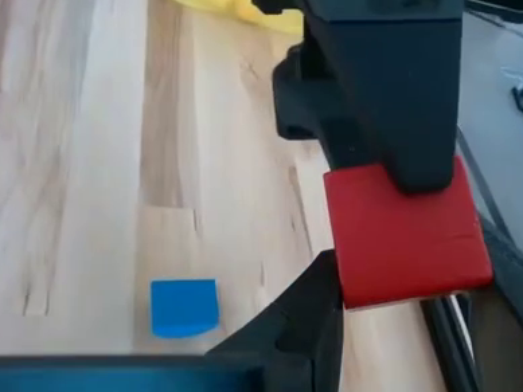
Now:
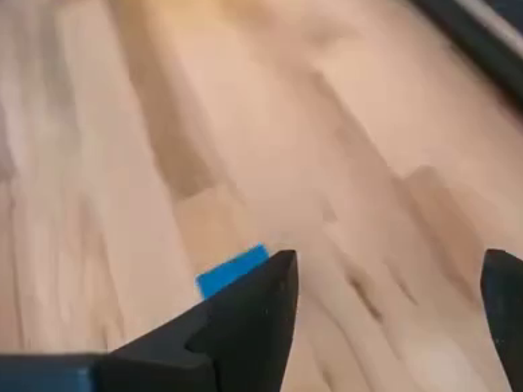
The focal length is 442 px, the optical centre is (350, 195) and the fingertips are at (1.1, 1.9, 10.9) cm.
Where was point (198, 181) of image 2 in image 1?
[170, 197]
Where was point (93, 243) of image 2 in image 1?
[53, 197]
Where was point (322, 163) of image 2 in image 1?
[272, 237]
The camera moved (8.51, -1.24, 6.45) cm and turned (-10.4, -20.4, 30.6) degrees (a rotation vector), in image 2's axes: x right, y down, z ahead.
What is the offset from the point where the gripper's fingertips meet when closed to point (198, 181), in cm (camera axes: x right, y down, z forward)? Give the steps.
Match in image 1: (170, 197)
Lens distortion: small
Without the rotation = (170, 197) rotated by (10.4, 20.4, -30.6) degrees = (333, 167)
Parallax in x = 333 - 198 = 135 px
Pixels from centre = 333 - 350 = -17 px
Depth = (focal length * move right - pixels from centre * move ahead) / parallax = (442 * 8.51 - (-17) * 6.45) / 135 = (3761.42 - (-109.65)) / 135 = 3871.07 / 135 = 28.7 cm
Right of the camera = (x - centre x) * depth / focal length = (198 - 350) * 28.7 / 442 = -9.9 cm
Down from the camera = (y - centre y) * depth / focal length = (181 - 195) * 28.7 / 442 = -0.9 cm
Offset = (right, down, depth) - fingertips = (-9.9, -0.9, 28.7) - (1.1, 1.9, 10.9) = (-11.0, -2.8, 17.8) cm
If I closed now, would that point be between the fingertips? no
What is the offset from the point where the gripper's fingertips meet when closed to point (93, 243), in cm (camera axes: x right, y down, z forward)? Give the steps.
Match in image 1: (53, 197)
Lens distortion: small
Without the rotation = (53, 197) rotated by (10.4, 20.4, -30.6) degrees = (255, 216)
Parallax in x = 255 - 93 = 162 px
Pixels from centre = 255 - 350 = -95 px
Depth = (focal length * move right - pixels from centre * move ahead) / parallax = (442 * 8.51 - (-95) * 6.45) / 162 = (3761.42 - (-612.75)) / 162 = 4374.17 / 162 = 27.0 cm
Right of the camera ~ -15.9 cm
Down from the camera ~ 3.0 cm
Offset = (right, down, depth) - fingertips = (-15.9, 3.0, 27.0) - (1.1, 1.9, 10.9) = (-17.0, 1.1, 16.1) cm
If I closed now, would that point be between the fingertips? no
